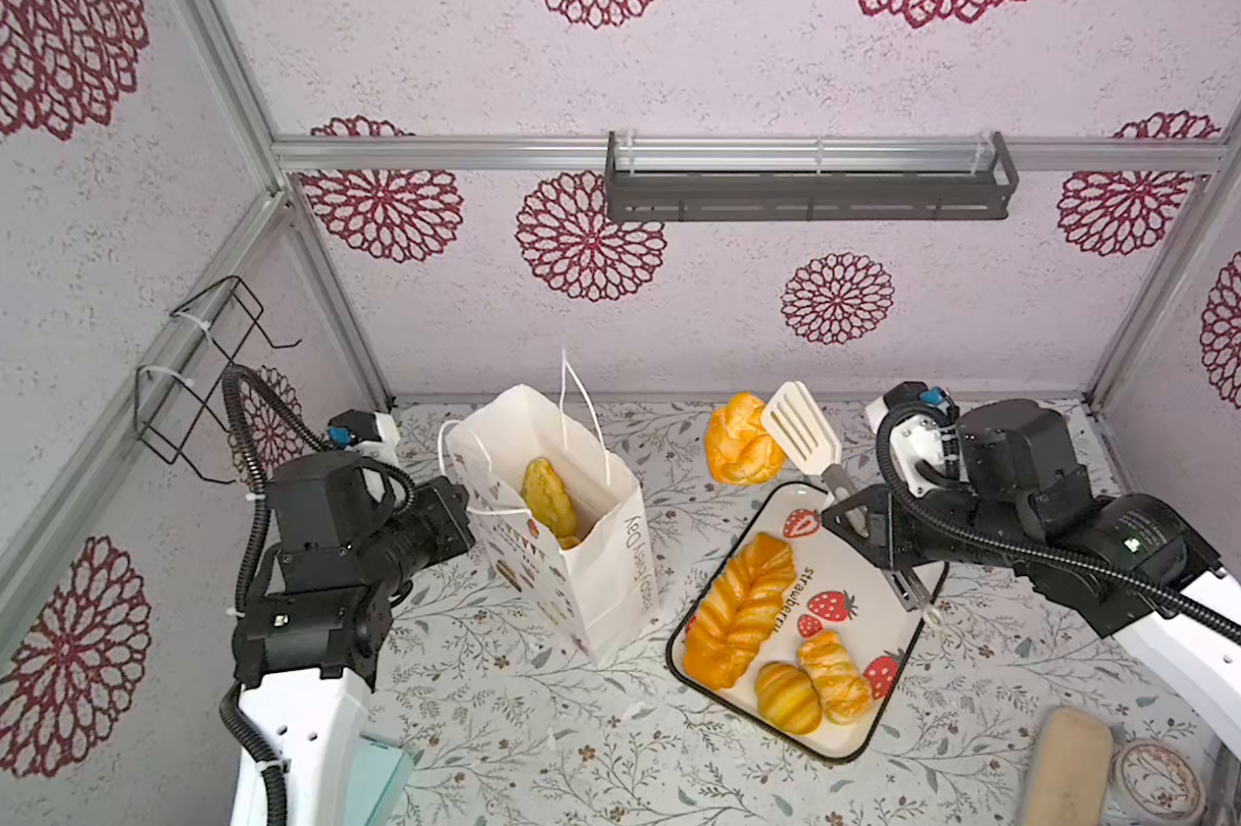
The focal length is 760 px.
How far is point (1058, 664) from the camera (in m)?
0.952
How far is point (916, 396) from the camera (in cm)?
60.6
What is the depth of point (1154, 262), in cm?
108.6
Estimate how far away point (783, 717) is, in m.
0.869
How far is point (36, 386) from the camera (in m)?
0.637
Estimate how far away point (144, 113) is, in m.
0.753
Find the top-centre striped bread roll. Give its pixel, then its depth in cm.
(550, 504), 95.5 cm
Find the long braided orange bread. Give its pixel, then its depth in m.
(733, 622), 0.955 m
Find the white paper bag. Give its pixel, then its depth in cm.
(539, 482), 96.3 cm
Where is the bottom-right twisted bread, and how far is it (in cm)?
(844, 693), 88.2 cm
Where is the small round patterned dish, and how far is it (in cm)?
(1163, 802), 84.6 cm
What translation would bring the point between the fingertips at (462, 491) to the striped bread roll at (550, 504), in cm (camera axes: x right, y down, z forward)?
4.2, 2.2, 21.0
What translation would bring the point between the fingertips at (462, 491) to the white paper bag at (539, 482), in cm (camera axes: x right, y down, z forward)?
2.7, -0.5, 21.8
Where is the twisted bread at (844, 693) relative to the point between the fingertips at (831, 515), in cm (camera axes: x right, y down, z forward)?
4.7, 21.9, 19.2
